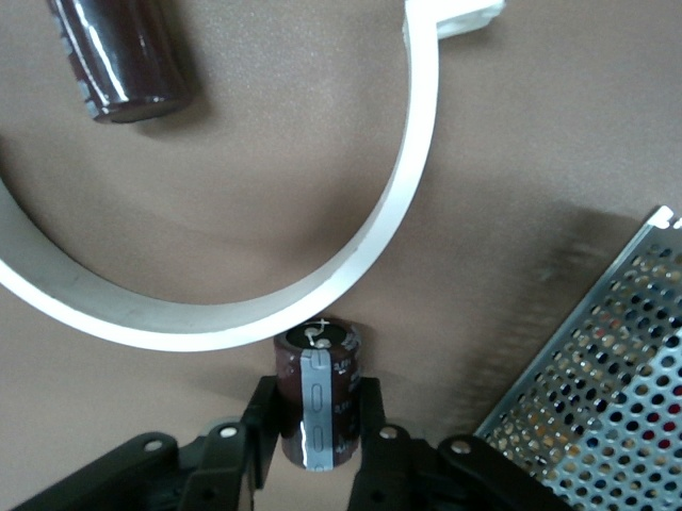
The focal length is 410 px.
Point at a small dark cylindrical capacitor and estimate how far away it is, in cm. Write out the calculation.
Location: (318, 351)
Edges: (282, 395), (358, 393)
Size in the image = sqrt((358 - 282)^2 + (395 - 393)^2) = 76 px
Real size: about 2.7 cm
Depth = focal length * real size / size in the image = 410 * 2.7 / 76 = 14.6 cm
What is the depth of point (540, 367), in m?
0.154
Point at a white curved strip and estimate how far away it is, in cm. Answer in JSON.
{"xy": [36, 270], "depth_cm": 13.9}
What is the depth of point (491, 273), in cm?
15.0
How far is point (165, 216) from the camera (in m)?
0.150
